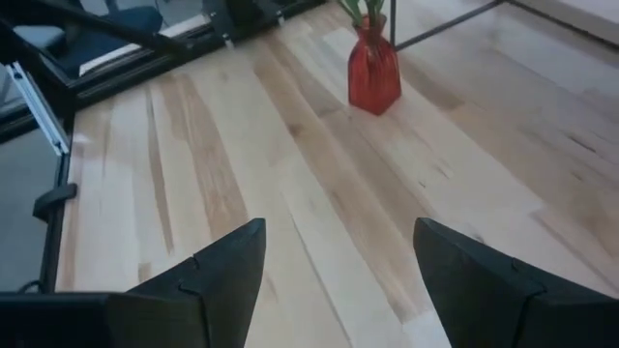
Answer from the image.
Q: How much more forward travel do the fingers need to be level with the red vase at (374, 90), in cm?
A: The gripper's remaining advance to be level with the red vase at (374, 90) is 29.7 cm.
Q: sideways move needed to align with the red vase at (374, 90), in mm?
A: To be in line with the red vase at (374, 90), the fingertips should slide 66 mm to the right.
